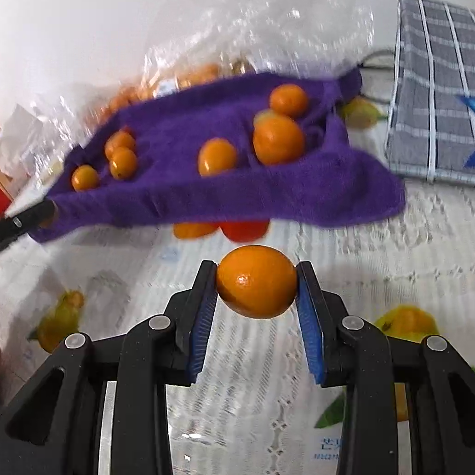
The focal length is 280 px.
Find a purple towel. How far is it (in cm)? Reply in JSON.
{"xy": [336, 185], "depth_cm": 17.1}
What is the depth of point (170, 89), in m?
0.435
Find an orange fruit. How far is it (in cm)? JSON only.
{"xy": [256, 279], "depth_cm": 10.1}
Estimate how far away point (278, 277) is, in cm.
10.3
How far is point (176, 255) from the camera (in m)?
0.205
